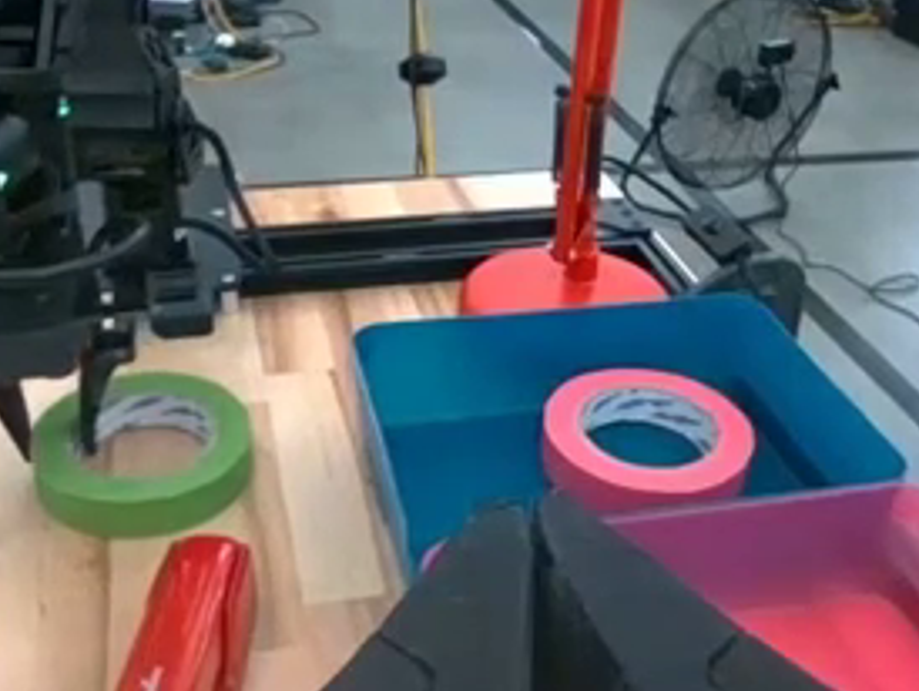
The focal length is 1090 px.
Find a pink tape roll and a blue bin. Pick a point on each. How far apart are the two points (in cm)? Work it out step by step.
Pink tape roll: pixel (612, 397), depth: about 64.7 cm
Blue bin: pixel (461, 377), depth: about 65.2 cm
Gap in the image plane: about 9.0 cm
Depth gap = 65.2 - 64.7 = 0.5 cm
Distance = sqrt(gap in the image plane^2 + depth gap^2) = sqrt(9.0^2 + 0.5^2) = 9.0 cm
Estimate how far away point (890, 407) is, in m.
2.134
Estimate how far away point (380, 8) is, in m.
4.342
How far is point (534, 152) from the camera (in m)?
3.168
